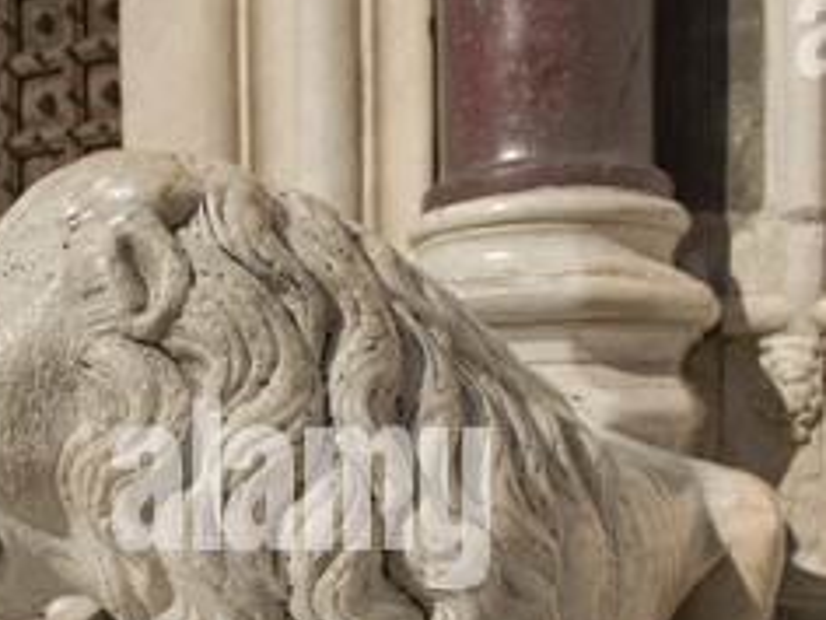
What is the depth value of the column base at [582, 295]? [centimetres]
234
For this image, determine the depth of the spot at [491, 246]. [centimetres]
242
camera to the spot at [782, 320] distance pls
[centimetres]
264
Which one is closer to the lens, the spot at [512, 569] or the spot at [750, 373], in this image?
spot at [512, 569]
